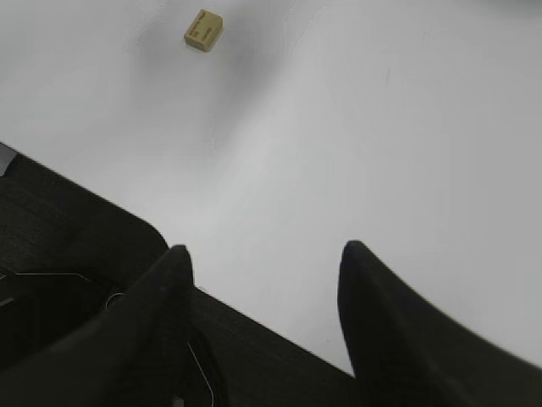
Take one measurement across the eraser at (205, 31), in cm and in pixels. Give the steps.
Physical size ≈ 2.3 cm
Edges: (193, 23), (216, 38)
Apparent size = √((216 − 193)² + (38 − 23)²) = 27 px
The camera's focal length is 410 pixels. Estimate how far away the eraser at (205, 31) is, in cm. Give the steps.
Depth = focal length × physical size ÷ apparent size = 410 × 2.3 ÷ 27 = 34.9 cm
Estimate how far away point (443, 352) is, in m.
0.069
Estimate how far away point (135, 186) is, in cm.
32.8
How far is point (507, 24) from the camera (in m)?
0.388
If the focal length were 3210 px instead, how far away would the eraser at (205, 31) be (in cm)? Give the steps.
Depth = focal length × physical size ÷ apparent size = 3210 × 2.3 ÷ 27 = 273.4 cm
